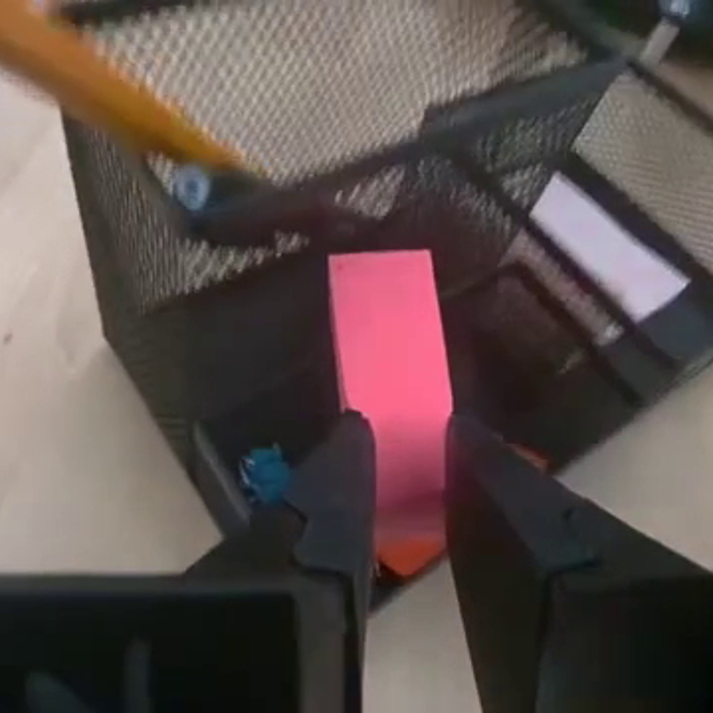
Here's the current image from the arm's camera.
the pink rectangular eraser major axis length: 5.0 cm
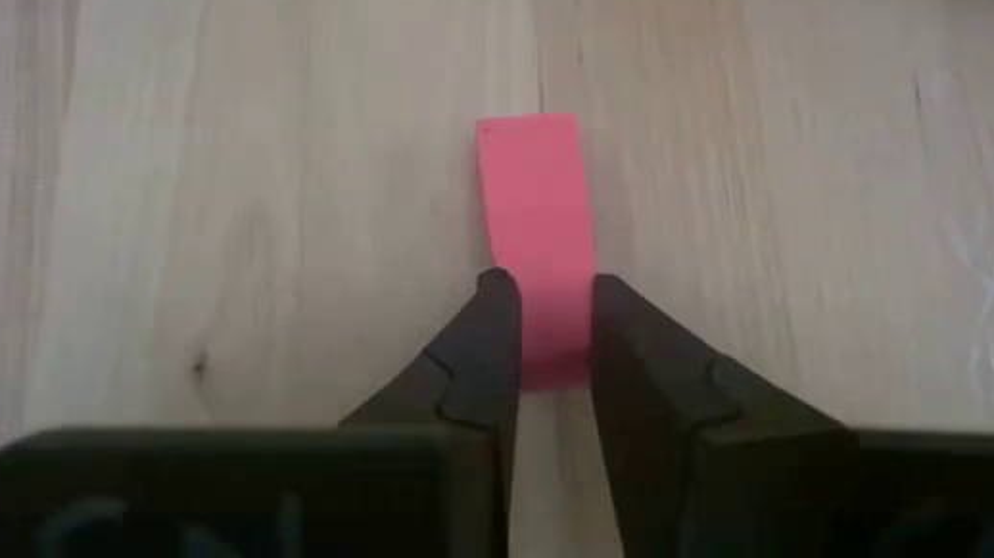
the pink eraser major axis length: 5.0 cm
